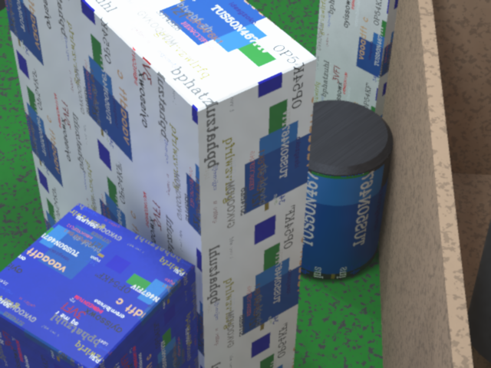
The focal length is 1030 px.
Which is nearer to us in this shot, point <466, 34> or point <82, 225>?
point <82, 225>
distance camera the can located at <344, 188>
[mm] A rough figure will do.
659
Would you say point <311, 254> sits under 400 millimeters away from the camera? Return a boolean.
false
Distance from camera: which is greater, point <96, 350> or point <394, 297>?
point <394, 297>
